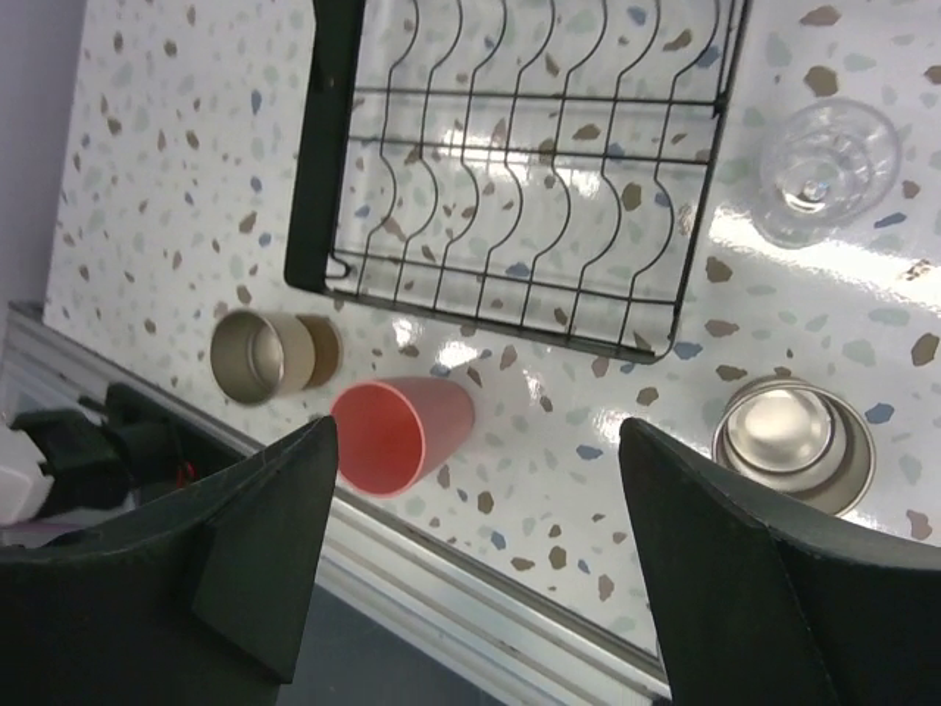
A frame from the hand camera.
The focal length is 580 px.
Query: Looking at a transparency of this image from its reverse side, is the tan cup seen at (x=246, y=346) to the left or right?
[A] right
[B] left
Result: [A] right
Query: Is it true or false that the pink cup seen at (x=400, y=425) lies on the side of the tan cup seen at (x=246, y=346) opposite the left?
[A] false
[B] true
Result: [B] true
